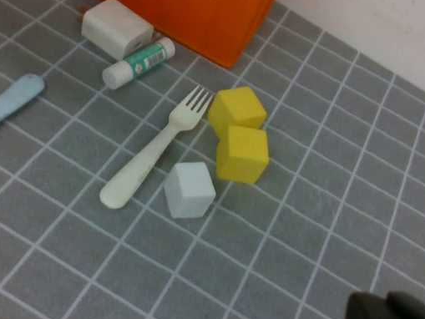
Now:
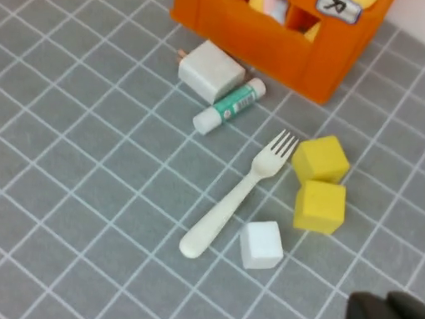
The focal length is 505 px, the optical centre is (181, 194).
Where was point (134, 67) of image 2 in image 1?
[31, 23]
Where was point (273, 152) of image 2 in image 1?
[189, 107]
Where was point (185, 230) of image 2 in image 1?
[104, 182]
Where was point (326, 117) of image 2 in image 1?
[234, 80]
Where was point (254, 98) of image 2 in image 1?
[164, 56]
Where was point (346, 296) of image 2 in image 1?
[277, 240]
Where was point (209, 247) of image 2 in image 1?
[133, 198]
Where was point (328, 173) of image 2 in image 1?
[248, 119]
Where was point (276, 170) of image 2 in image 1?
[194, 124]
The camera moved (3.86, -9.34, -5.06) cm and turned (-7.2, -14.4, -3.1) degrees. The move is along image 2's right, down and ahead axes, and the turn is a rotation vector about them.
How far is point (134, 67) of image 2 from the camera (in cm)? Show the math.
Same point in image 1: (31, 23)
Lens distortion: small
With the camera's turn undone = (31, 23) rotated by (7.2, 14.4, 3.1) degrees = (169, -48)
Disparity in y = -48 − 67 = -115 px
Pixels from centre = -48 − 194 = -242 px
Depth = (focal length × move down − pixels from centre × move ahead) / disparity = (505 × (-9.34) − (-242) × (-5.06)) / (-115) = (-4716.7 − 1224.52) / (-115) = -5941.22 / (-115) = 51.7 cm
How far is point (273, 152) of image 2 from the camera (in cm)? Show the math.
Same point in image 1: (189, 107)
Lens distortion: small
With the camera's turn undone = (189, 107) rotated by (7.2, 14.4, 3.1) degrees = (329, 39)
Disparity in y = 39 − 152 = -113 px
Pixels from centre = 39 − 194 = -155 px
Depth = (focal length × move down − pixels from centre × move ahead) / disparity = (505 × (-9.34) − (-155) × (-5.06)) / (-113) = (-4716.7 − 784.3) / (-113) = -5501 / (-113) = 48.7 cm
